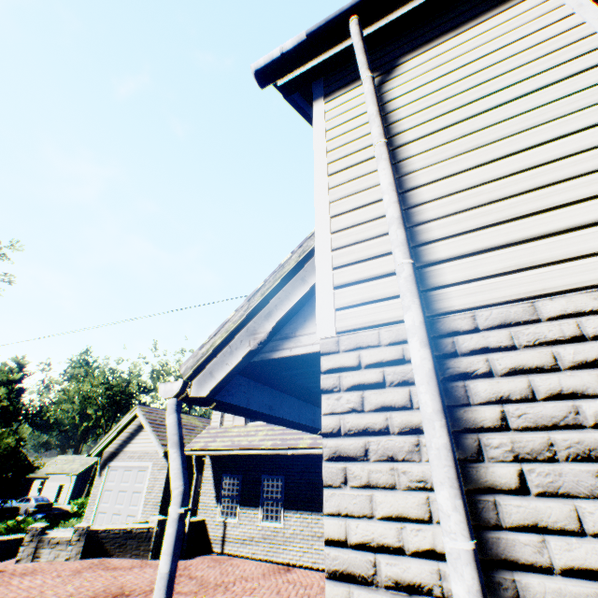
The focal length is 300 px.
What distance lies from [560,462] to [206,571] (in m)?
11.8

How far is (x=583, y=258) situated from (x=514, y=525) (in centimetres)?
125

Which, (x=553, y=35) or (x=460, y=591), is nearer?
(x=460, y=591)

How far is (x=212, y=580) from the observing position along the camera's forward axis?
8430 millimetres

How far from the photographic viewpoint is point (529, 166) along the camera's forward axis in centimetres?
181

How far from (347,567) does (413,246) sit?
174cm

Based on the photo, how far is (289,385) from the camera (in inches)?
119

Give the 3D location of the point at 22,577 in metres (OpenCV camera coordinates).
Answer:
(-7.21, 7.29, 7.81)

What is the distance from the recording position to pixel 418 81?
8.75 ft

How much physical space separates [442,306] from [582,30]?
229 cm

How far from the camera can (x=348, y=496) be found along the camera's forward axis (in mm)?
1469

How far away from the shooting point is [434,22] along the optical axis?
296 centimetres

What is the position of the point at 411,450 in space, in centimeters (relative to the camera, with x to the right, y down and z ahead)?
(54, 73, 143)

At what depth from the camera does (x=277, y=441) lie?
36.9 feet

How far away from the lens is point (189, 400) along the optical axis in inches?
96.7

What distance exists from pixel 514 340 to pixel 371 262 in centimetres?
92

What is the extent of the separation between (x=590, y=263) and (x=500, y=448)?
3.23 feet

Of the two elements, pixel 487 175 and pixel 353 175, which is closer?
pixel 487 175

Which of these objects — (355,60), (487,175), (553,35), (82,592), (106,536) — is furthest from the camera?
(106,536)

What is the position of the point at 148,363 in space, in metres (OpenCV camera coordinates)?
(-24.24, 10.28, 48.03)

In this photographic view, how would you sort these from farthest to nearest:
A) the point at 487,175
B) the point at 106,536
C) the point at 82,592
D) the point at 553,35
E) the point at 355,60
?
the point at 106,536, the point at 82,592, the point at 355,60, the point at 553,35, the point at 487,175

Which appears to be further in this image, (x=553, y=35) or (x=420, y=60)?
(x=420, y=60)

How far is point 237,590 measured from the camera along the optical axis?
7777mm
